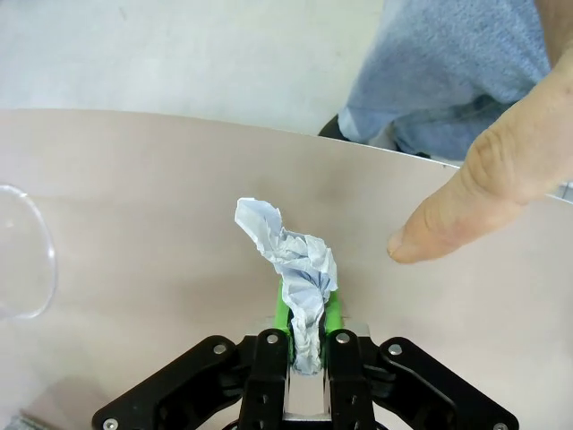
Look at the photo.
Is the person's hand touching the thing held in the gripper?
No, it isn't.

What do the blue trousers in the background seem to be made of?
They seem to be made of denim.

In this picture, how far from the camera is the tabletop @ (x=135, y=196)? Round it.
0.16 m

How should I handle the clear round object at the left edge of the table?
Hold it gently by its sides so you don't squash or tip it.

